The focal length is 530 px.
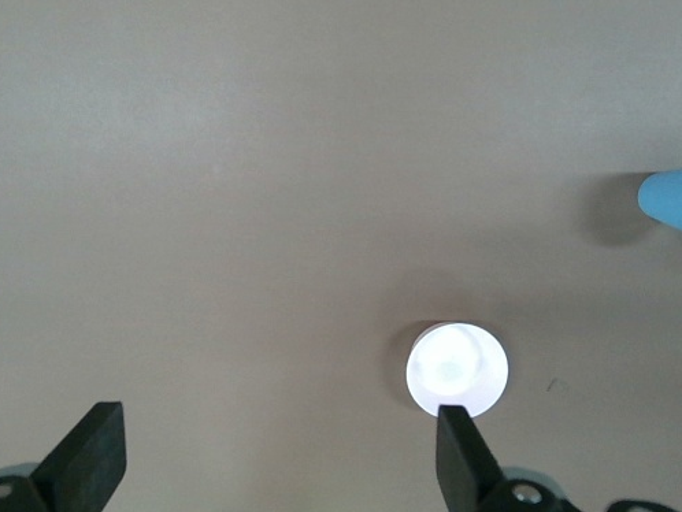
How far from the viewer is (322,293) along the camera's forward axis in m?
0.653

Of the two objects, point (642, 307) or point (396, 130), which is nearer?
point (396, 130)

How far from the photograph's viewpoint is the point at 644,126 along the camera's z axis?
2.065 ft

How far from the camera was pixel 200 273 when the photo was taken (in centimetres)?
64.3

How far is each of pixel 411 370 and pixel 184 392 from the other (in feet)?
0.941

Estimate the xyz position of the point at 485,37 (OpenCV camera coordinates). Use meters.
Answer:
(0.165, -0.250, 0.605)

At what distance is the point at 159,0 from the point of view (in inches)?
23.02

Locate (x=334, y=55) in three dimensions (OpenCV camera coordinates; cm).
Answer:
(-0.8, -23.1, 60.3)

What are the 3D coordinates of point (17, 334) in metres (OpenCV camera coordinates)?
(-0.409, 0.100, 0.649)

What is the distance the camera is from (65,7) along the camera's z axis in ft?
1.910

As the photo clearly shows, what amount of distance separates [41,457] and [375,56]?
0.660 metres

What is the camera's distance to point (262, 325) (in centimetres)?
65.7

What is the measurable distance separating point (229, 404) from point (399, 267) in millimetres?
276

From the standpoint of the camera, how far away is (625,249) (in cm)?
65.5

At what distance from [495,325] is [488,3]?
37.9 centimetres

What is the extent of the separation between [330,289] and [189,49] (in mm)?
328

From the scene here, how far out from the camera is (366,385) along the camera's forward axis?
675 millimetres

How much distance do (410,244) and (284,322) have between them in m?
0.181

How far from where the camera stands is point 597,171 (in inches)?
25.09

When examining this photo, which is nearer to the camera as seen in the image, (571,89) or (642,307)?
(571,89)

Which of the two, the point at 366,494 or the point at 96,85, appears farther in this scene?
the point at 366,494
